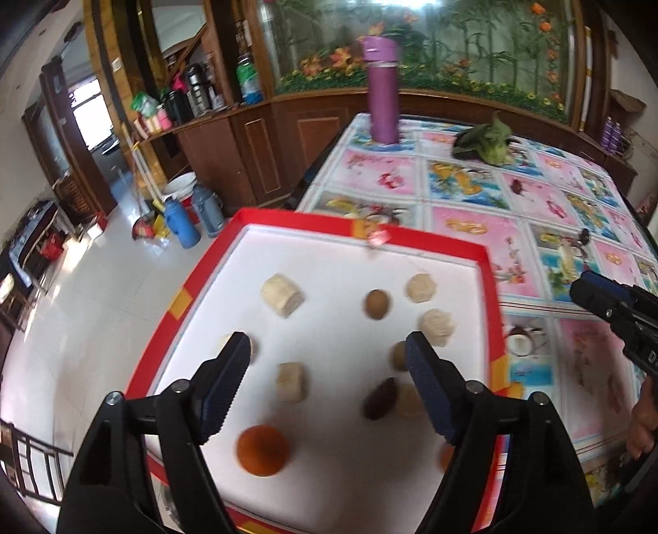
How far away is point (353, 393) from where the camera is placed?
0.519 ft

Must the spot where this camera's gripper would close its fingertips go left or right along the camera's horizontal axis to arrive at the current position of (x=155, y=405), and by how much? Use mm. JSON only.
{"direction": "left", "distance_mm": 54}

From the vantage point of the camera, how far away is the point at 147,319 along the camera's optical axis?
45.75 inches

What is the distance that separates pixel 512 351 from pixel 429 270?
11.0cm

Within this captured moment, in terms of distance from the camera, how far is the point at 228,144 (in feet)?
3.96

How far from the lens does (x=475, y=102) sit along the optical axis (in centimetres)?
86.6

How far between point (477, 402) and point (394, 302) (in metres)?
0.14

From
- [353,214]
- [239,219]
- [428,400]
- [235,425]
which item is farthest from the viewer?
[353,214]

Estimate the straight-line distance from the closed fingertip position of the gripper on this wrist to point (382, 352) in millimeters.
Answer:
68

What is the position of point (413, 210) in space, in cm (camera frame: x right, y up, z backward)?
(10.8, 7.5, -29.6)

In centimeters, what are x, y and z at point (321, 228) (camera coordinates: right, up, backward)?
(-0.4, 4.3, -25.3)

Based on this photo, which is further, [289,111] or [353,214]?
[289,111]

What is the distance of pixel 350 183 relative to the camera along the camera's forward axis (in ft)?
1.12

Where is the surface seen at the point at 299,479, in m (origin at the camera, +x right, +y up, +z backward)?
(-0.017, -0.133, -0.120)

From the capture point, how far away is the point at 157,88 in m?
1.19

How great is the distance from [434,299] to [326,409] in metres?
0.13

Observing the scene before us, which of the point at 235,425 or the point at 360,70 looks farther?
the point at 360,70

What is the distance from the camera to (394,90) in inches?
14.46

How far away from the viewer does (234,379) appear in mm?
90

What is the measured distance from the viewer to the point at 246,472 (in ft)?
0.40

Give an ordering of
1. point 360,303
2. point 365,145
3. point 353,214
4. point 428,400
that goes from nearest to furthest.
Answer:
1. point 428,400
2. point 360,303
3. point 353,214
4. point 365,145

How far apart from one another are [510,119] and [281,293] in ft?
4.66

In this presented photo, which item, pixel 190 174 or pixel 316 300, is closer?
pixel 316 300

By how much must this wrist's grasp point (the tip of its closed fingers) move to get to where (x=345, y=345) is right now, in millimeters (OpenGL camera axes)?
(15, -21, -53)

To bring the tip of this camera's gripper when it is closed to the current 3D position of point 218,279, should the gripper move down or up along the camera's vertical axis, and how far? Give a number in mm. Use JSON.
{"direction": "up", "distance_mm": 26}

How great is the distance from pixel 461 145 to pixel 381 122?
0.16 meters

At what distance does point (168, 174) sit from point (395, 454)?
2.10 meters
